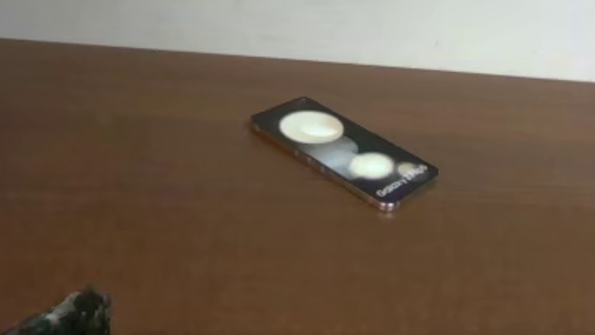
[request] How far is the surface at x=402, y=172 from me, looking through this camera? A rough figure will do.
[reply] 43 cm
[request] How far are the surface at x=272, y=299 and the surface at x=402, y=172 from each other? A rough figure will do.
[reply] 16 cm
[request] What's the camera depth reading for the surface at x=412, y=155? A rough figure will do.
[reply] 45 cm
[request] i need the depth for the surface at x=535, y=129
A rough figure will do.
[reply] 51 cm
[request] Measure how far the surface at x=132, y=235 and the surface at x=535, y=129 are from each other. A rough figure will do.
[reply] 38 cm
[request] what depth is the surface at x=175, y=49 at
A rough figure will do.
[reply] 63 cm
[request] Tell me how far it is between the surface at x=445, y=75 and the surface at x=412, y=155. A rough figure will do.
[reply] 20 cm
